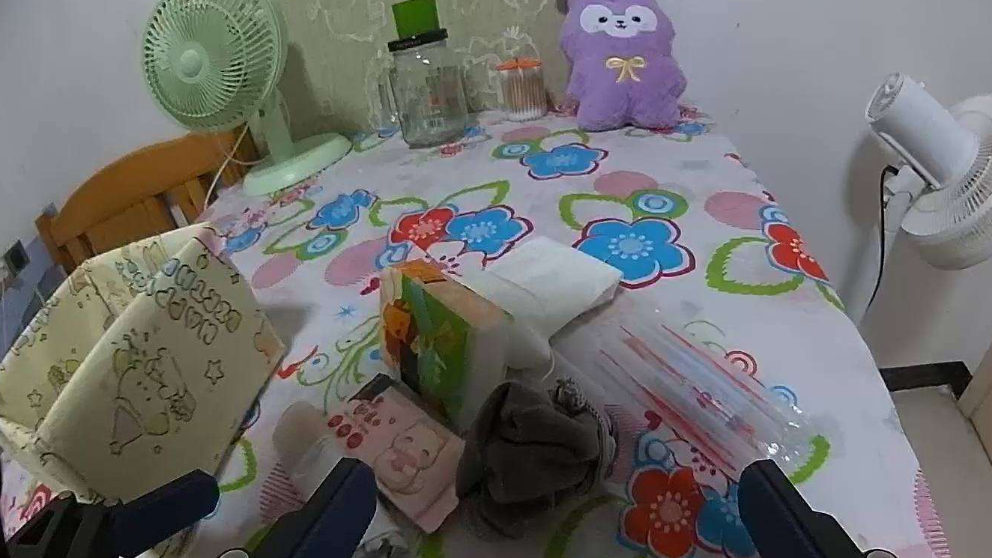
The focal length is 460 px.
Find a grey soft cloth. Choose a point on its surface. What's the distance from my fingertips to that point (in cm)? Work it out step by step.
Where the fingertips would meet: pixel (559, 462), depth ≈ 12.9 cm
Grey soft cloth: pixel (536, 449), depth ≈ 13.7 cm
Forward = object depth − fingertip depth = 13.7 − 12.9 = 0.8 cm
Right of the fingertips ≈ -0.7 cm
Down from the fingertips ≈ -0.2 cm
Distance = √(forward² + right² + down²) = √(0.8² + (-0.7)² + (-0.2)²) = 1.1 cm
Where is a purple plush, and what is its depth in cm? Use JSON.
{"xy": [616, 36], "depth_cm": 44.3}
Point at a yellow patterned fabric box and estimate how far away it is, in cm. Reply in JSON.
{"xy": [195, 340], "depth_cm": 17.9}
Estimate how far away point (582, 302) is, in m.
0.233
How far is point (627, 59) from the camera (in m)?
0.446
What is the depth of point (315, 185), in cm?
49.0
